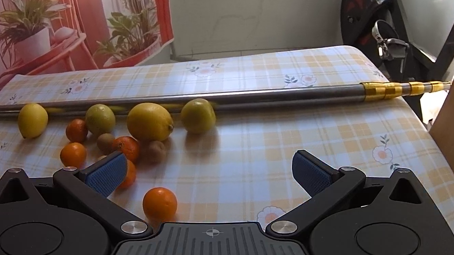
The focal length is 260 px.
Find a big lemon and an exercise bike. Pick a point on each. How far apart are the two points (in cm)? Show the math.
Big lemon: pixel (197, 115), depth ~ 32.4 cm
Exercise bike: pixel (371, 9), depth ~ 85.9 cm
Offset across the image ~ 78.2 cm
Depth offset = 85.9 - 32.4 = 53.5 cm
Total distance = sqrt(offset across the image**2 + depth offset**2) = sqrt(78.2**2 + 53.5**2) = 94.7 cm
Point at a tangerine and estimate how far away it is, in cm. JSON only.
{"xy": [159, 204], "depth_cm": 23.1}
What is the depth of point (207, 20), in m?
1.425
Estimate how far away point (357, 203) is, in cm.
7.5
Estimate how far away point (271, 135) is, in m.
0.325
